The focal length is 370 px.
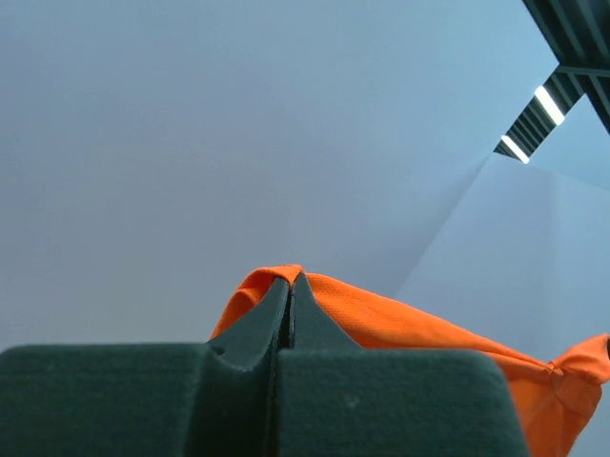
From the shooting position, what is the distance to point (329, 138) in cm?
83.1

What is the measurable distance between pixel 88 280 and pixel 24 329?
152mm

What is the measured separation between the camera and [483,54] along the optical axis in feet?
3.097

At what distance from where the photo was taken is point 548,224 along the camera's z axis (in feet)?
3.200

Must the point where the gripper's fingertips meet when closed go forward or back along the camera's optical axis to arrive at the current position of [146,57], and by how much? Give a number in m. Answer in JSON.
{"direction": "forward", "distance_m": 0.462}

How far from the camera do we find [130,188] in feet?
2.270

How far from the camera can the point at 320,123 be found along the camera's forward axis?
0.805 m

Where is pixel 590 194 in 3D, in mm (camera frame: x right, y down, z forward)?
(724, -98, 944)

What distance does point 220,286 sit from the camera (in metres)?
0.874

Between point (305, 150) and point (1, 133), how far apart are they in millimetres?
531

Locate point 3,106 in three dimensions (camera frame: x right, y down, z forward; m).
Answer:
(-0.461, -0.193, 0.560)

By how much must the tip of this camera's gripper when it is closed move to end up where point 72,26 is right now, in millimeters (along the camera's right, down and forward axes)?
(-346, -329, 405)

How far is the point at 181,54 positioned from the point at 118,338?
0.603m

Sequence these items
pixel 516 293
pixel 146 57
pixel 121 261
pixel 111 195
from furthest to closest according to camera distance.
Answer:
1. pixel 516 293
2. pixel 121 261
3. pixel 111 195
4. pixel 146 57

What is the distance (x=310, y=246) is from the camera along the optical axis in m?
0.939

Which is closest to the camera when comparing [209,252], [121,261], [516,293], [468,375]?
[468,375]

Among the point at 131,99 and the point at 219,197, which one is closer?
the point at 131,99

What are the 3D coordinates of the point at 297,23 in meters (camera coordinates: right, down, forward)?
(-0.018, -0.395, 0.697)

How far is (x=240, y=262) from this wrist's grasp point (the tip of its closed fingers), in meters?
0.738

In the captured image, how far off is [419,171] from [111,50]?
2.512 ft

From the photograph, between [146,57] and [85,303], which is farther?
[85,303]

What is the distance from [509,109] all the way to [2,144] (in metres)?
1.204

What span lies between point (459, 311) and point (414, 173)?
1.312 feet

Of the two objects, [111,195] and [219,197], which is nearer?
[111,195]

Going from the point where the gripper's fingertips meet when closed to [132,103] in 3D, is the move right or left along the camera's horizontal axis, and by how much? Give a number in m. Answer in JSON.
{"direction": "left", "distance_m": 0.293}

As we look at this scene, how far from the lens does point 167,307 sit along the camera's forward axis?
837 mm

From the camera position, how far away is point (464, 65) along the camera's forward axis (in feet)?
3.058
